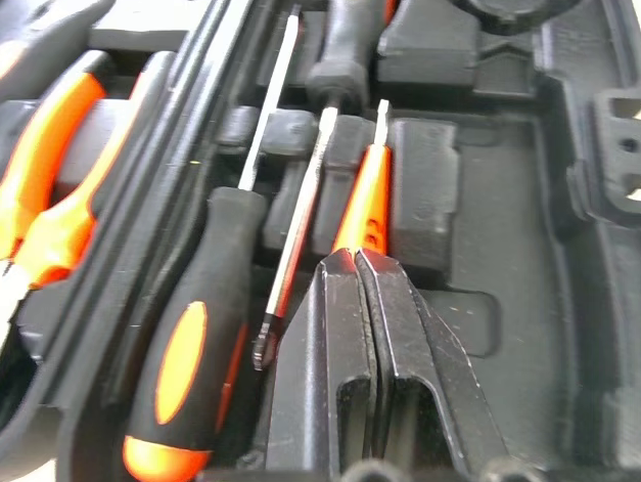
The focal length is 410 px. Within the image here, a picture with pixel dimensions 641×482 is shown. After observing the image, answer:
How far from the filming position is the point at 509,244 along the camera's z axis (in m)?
0.126

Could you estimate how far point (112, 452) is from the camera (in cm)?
10.2

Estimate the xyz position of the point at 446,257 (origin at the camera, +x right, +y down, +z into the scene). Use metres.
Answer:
(0.035, 0.005, 0.113)

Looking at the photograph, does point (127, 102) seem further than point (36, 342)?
Yes

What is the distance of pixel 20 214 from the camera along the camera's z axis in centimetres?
12.8

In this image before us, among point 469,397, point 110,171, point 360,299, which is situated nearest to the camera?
point 469,397

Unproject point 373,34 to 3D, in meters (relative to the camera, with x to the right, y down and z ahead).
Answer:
(0.020, -0.078, 0.150)

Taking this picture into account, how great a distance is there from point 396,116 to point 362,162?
3.8 cm

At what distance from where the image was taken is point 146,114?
14.1 cm

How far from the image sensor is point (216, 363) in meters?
0.105

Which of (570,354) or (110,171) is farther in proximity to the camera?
(110,171)

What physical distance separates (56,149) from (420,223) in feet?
0.427

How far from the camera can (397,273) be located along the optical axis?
0.107m

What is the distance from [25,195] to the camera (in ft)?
0.429

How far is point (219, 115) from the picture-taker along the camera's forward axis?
14.1 cm

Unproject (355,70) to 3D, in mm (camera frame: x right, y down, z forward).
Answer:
(12, -60, 140)

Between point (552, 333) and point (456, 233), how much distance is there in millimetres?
40

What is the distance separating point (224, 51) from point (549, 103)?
0.379 ft

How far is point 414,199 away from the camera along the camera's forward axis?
116 millimetres

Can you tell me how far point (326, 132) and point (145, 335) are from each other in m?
0.084

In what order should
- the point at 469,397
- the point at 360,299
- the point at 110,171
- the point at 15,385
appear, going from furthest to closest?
the point at 110,171
the point at 15,385
the point at 360,299
the point at 469,397

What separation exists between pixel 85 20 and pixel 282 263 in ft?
0.480

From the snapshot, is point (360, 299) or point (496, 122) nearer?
point (360, 299)
